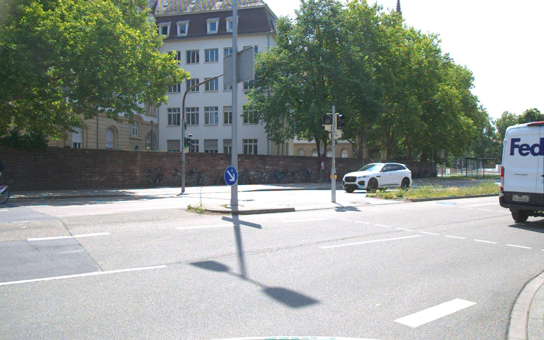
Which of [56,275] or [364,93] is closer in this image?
[56,275]

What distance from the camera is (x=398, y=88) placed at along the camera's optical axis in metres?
51.6

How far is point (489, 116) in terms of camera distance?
247 ft

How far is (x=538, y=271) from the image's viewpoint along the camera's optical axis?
684cm

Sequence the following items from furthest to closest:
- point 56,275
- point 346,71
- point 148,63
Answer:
1. point 346,71
2. point 148,63
3. point 56,275

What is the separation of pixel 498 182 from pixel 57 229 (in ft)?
35.2

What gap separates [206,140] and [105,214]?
39.2m

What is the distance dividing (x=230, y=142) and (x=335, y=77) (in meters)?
16.5

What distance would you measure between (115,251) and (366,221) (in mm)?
6860

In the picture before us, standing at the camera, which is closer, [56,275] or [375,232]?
[56,275]

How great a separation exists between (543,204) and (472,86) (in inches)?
2931

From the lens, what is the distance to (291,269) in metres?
6.66

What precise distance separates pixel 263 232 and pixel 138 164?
69.9 feet

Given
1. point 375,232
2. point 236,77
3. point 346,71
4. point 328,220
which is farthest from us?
point 346,71

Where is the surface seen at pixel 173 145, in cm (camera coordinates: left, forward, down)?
(1190, 5267, -242)

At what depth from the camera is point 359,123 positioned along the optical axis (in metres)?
46.3

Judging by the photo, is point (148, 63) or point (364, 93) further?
point (364, 93)

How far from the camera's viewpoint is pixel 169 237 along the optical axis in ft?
29.9

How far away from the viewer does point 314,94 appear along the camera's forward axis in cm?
3903

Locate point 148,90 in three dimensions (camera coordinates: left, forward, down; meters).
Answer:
(7.09, 25.34, -4.07)

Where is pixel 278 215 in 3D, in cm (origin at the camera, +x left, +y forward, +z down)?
(-4, 1340, 134)

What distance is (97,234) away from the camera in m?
9.38

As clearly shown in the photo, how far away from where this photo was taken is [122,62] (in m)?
23.6
